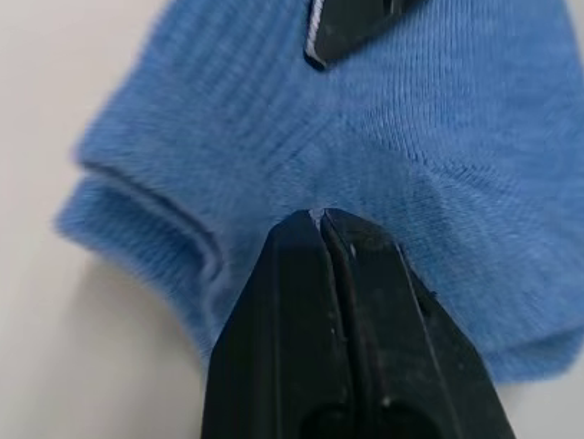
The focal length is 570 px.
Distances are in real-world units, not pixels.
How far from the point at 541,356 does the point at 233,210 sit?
60 mm

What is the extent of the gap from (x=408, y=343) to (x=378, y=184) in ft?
0.169

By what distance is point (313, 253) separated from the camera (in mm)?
76

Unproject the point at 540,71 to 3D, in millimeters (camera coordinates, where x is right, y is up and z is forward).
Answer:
(52, 31, 120)

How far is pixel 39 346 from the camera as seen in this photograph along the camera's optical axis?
120 millimetres

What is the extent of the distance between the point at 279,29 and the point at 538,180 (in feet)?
0.190

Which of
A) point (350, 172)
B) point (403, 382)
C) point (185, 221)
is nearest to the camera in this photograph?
point (403, 382)

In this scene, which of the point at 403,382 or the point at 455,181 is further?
the point at 455,181

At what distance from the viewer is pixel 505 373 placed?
0.102 m

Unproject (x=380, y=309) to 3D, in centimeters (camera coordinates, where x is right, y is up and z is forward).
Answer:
(1.0, -1.0, 6.7)

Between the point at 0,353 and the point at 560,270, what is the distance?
0.111m

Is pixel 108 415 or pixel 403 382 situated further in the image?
pixel 108 415

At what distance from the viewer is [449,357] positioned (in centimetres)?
6.5

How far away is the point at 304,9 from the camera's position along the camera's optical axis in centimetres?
11.3

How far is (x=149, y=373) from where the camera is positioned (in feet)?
0.386

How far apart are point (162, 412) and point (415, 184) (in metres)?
0.066

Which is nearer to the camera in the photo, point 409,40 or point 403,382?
point 403,382

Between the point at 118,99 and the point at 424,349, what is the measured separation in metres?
0.055

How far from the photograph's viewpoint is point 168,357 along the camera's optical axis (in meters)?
0.119

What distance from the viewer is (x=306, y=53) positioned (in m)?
0.112

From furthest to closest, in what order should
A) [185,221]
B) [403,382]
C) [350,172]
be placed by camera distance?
[350,172]
[185,221]
[403,382]

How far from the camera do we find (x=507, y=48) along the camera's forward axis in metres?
0.120

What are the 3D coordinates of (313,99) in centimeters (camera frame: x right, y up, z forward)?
(0.4, 2.4, 11.2)
